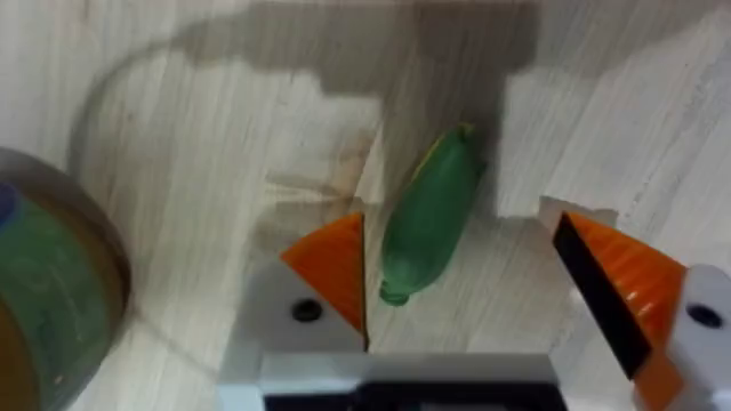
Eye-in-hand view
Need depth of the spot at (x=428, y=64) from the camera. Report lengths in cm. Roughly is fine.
Estimated at 20 cm.
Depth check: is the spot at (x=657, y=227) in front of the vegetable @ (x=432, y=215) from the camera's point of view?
No
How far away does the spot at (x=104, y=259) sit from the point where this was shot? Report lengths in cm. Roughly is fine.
It's 21 cm away.
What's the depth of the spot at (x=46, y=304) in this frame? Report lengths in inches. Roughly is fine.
I'd estimate 6 in.
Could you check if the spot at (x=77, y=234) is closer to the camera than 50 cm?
Yes
